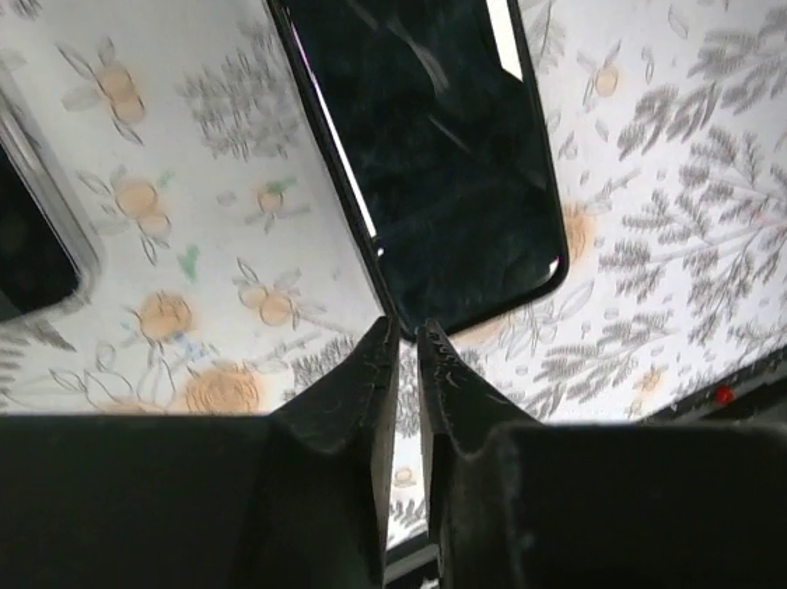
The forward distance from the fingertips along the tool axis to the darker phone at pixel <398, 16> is 8.3 cm.
